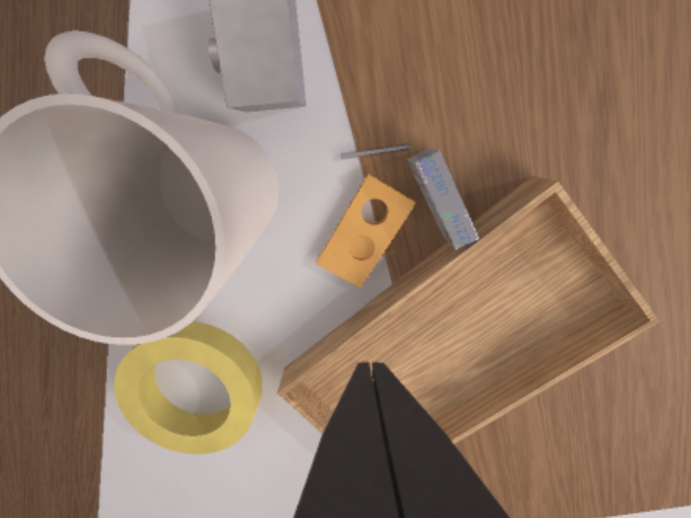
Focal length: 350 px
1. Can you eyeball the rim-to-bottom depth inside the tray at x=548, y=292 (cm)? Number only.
2.7
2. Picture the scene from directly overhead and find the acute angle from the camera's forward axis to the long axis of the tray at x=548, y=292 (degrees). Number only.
45
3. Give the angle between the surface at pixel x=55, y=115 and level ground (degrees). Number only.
89
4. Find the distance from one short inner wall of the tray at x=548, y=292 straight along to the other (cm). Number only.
23.2
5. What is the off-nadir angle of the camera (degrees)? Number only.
20
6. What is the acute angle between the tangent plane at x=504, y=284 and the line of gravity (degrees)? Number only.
90
